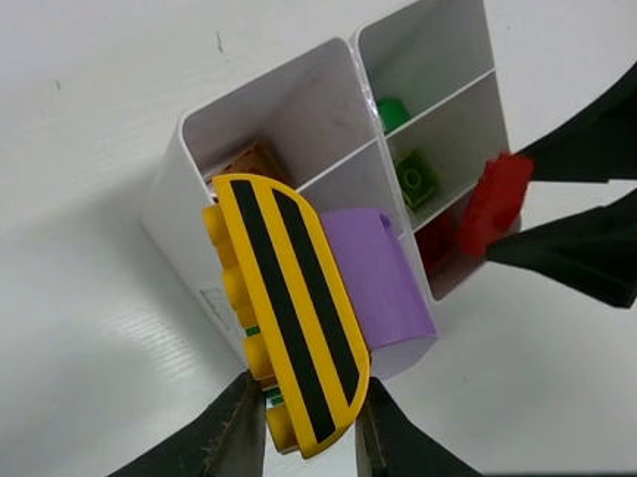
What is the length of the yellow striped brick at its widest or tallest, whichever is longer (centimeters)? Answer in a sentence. Taking its longest dimension, the yellow striped brick measures about 5.9 centimeters.
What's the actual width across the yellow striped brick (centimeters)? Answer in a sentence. The yellow striped brick has a width of 2.3 centimeters.
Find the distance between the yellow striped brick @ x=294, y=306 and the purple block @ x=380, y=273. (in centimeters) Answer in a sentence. A straight line from the yellow striped brick to the purple block would be 2.0 centimeters long.
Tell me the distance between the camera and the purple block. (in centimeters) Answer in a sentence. From where the picture was taken, the purple block is about 12.3 centimeters away.
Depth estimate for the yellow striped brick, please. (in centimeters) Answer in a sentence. Measured from the camera, the yellow striped brick is 11.7 centimeters away.
